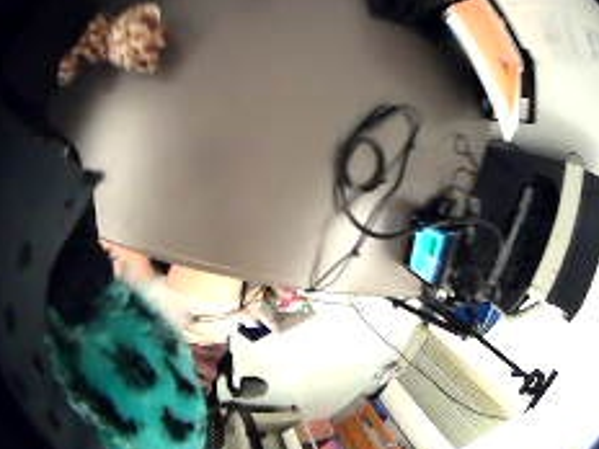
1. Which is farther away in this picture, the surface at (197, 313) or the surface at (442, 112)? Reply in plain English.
Looking at the surface at (197, 313) and the surface at (442, 112), the one further back is the surface at (197, 313).
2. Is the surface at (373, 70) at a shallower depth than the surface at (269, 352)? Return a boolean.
True
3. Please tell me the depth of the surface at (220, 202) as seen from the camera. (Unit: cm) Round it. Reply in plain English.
The estimated depth of the surface at (220, 202) from the camera is 25 centimetres.
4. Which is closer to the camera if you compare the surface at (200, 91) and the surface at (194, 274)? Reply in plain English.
Of the surface at (200, 91) and the surface at (194, 274), the one in front from the camera's view is the surface at (200, 91).
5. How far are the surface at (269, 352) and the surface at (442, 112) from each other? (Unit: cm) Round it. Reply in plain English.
The straight-line distance between the surface at (269, 352) and the surface at (442, 112) is 204 centimetres.
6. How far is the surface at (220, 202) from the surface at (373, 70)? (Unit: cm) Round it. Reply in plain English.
As the crow flies, the surface at (220, 202) to the surface at (373, 70) is 30 centimetres.
